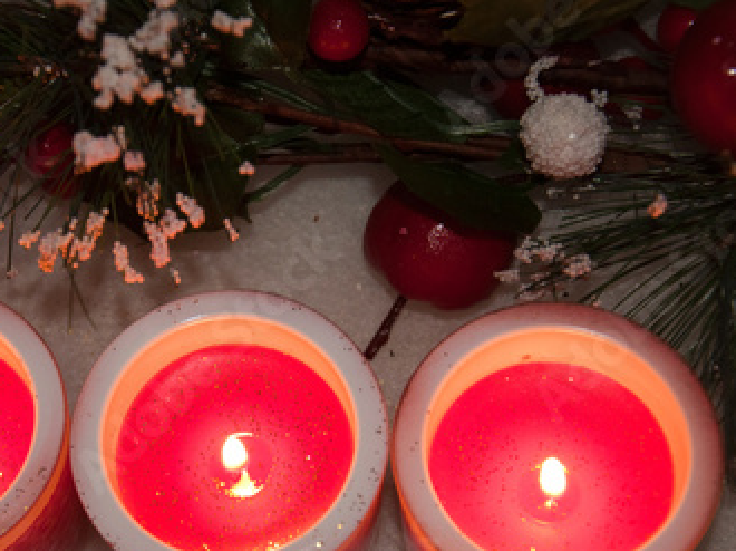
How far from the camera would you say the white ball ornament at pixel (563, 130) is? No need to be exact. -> 37 cm
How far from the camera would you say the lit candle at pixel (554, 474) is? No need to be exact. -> 38 cm
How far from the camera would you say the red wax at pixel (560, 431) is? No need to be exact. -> 40 cm
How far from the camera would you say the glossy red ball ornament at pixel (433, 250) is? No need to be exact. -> 39 cm
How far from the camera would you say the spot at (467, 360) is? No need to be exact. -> 38 cm
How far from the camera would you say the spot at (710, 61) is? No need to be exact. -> 36 cm
